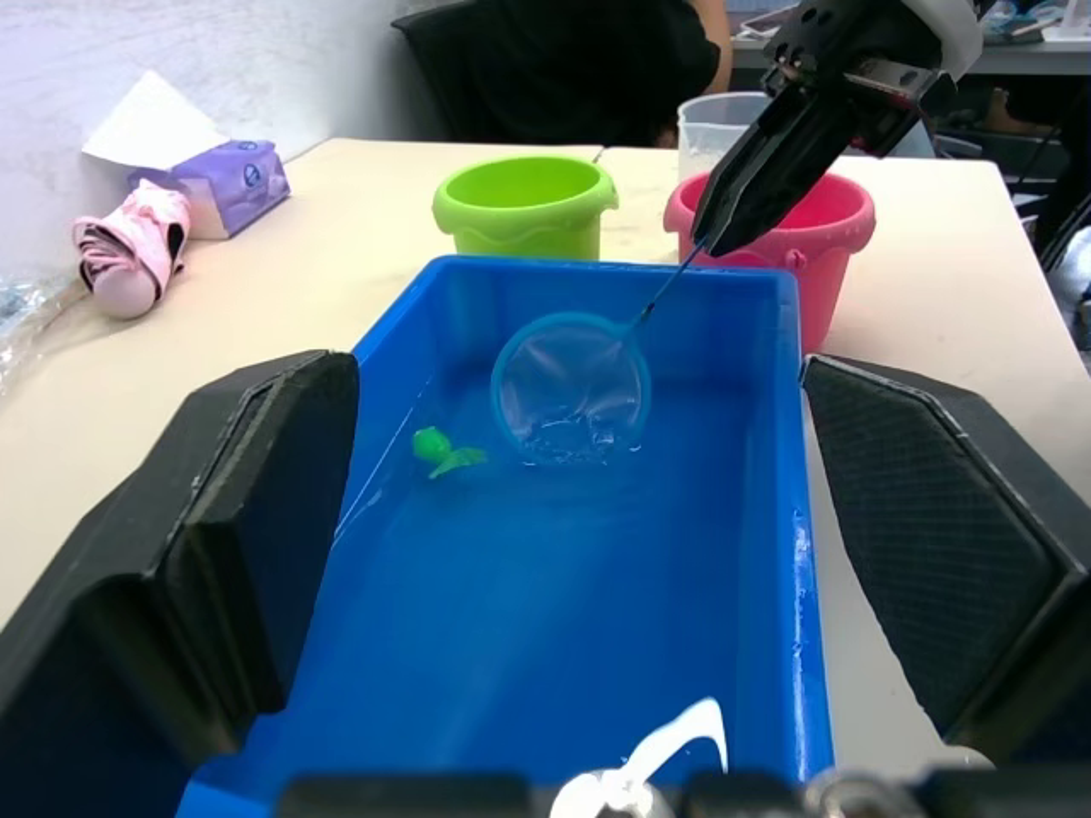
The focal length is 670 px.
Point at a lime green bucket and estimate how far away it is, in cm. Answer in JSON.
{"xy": [505, 220], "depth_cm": 37.3}
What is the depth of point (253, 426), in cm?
6.6
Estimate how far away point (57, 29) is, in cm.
58.2
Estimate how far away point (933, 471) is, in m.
0.068
